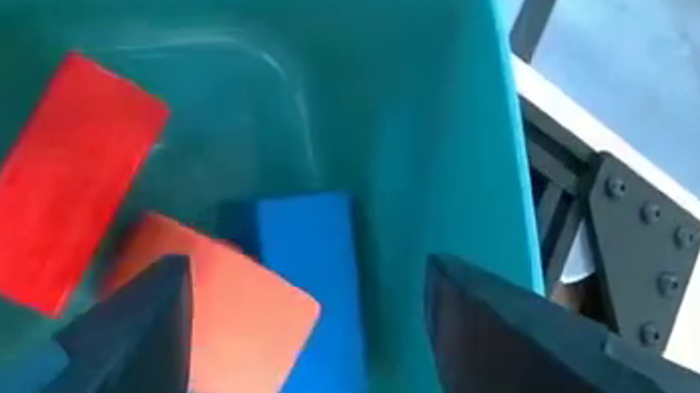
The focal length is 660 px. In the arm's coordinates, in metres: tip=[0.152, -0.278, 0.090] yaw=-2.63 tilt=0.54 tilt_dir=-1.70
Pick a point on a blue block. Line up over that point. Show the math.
Blue block: at (307, 287)
Spot straight below the gripper: (220, 257)
Error right in the image ≈ 0.029 m
Error up in the image ≈ -0.011 m
Image right, in the arm's axes = (cos(yaw), sin(yaw)) = (cos(-2.63), sin(-2.63)) = (-0.872, -0.490)
Image up, in the arm's axes = (-sin(yaw), cos(yaw)) = (0.490, -0.872)
Move = error right × image right + error up × image up = 0.029 × (-0.872, -0.490) + (-0.011) × (0.490, -0.872) = (-0.031, -0.005) m
Goal = tip + move = (0.152, -0.278) + (-0.031, -0.005) = (0.121, -0.283) m
Distance to move = √((-0.031)² + (-0.005)²) = 0.031 m
Lined up already (within 0.02 m)? 0.031 ≥ 0.02, so no
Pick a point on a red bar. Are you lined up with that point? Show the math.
Red bar: at (61, 181)
Spot straight below the gripper: (220, 257)
Error right in the image ≈ -0.038 m
Error up in the image ≈ 0.018 m
Image right, in the arm's axes = (cos(yaw), sin(yaw)) = (cos(-2.63), sin(-2.63)) = (-0.872, -0.490)
Image up, in the arm's axes = (-sin(yaw), cos(yaw)) = (0.490, -0.872)
Move = error right × image right + error up × image up = -0.038 × (-0.872, -0.490) + 0.018 × (0.490, -0.872) = (0.042, 0.003) m
Goal = tip + move = (0.152, -0.278) + (0.042, 0.003) = (0.194, -0.275) m
Distance to move = √(0.042² + 0.003²) = 0.042 m
Lined up (within 0.02 m)? 0.042 ≥ 0.02, so no
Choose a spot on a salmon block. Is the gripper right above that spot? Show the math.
Salmon block: at (227, 323)
Spot straight below the gripper: (220, 257)
Error right in the image ≈ 0.002 m
Error up in the image ≈ -0.017 m
Image right, in the arm's axes = (cos(yaw), sin(yaw)) = (cos(-2.63), sin(-2.63)) = (-0.872, -0.490)
Image up, in the arm's axes = (-sin(yaw), cos(yaw)) = (0.490, -0.872)
Move = error right × image right + error up × image up = 0.002 × (-0.872, -0.490) + (-0.017) × (0.490, -0.872) = (-0.010, 0.014) m
Goal = tip + move = (0.152, -0.278) + (-0.010, 0.014) = (0.142, -0.264) m
Distance to move = √((-0.010)² + 0.014²) = 0.017 m
Lined up (within 0.02 m)? 0.017 < 0.02, so yes
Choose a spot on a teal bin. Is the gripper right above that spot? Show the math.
Teal bin: at (494, 105)
Spot straight below the gripper: (220, 257)
Error right in the image ≈ 0.056 m
Error up in the image ≈ 0.036 m
Image right, in the arm's axes = (cos(yaw), sin(yaw)) = (cos(-2.63), sin(-2.63)) = (-0.872, -0.490)
Image up, in the arm's axes = (-sin(yaw), cos(yaw)) = (0.490, -0.872)
Move = error right × image right + error up × image up = 0.056 × (-0.872, -0.490) + 0.036 × (0.490, -0.872) = (-0.031, -0.059) m
Goal = tip + move = (0.152, -0.278) + (-0.031, -0.059) = (0.121, -0.337) m
Distance to move = √((-0.031)² + (-0.059)²) = 0.067 m
Lined up (within 0.02 m)? 0.067 ≥ 0.02, so no
